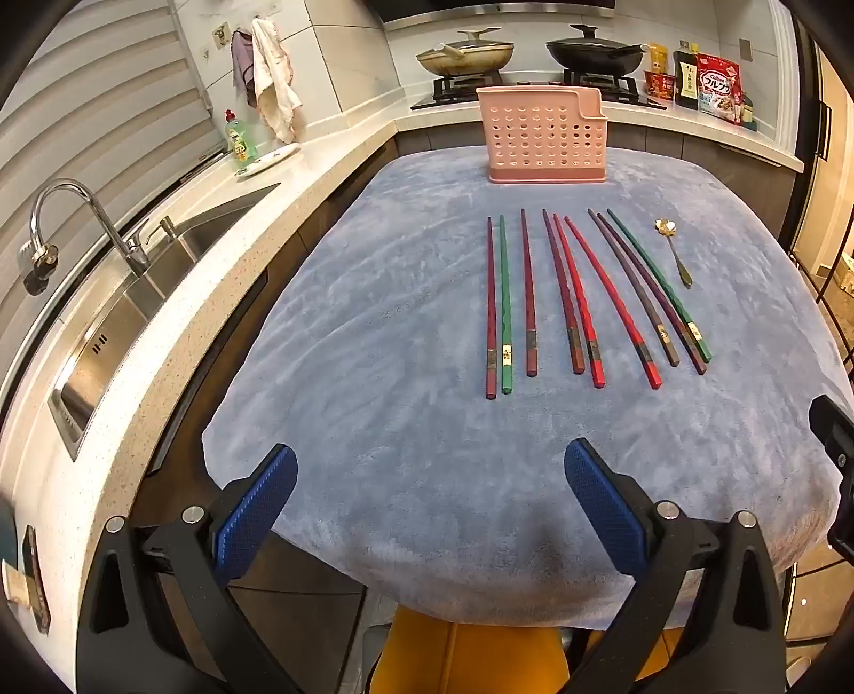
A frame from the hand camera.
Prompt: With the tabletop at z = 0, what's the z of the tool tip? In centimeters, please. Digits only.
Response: 8.3

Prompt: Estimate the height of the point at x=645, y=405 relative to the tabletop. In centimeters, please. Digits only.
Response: 0.0

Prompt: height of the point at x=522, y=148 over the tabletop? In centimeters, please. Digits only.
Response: 5.5

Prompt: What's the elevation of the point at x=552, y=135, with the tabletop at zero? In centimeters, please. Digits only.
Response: 7.5

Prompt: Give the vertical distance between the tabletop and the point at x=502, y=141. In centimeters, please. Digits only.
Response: 6.5

